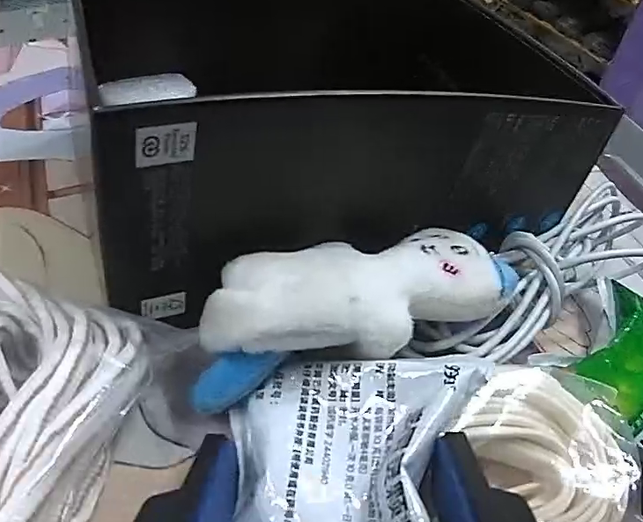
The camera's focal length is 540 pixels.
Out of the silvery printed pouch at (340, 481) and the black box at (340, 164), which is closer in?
silvery printed pouch

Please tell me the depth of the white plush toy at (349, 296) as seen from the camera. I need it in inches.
4.8

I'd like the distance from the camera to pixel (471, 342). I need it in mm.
155

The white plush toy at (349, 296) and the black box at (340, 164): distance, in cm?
3.4

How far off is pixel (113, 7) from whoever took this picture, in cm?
18.0

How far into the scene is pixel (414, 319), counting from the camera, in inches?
5.5

